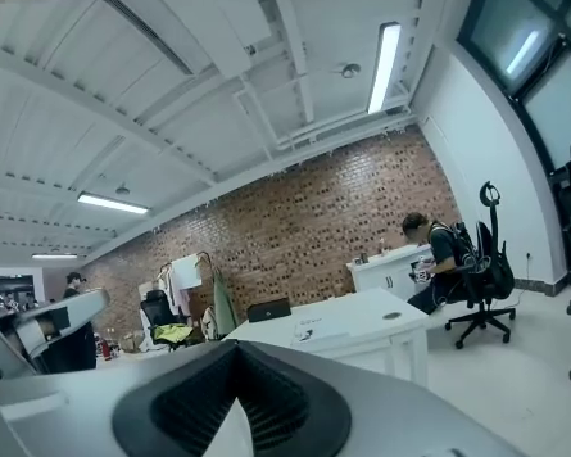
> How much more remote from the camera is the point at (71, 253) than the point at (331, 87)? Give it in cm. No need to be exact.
81 cm
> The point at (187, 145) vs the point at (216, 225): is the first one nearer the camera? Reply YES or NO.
YES
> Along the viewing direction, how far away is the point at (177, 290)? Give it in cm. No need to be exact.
249 cm
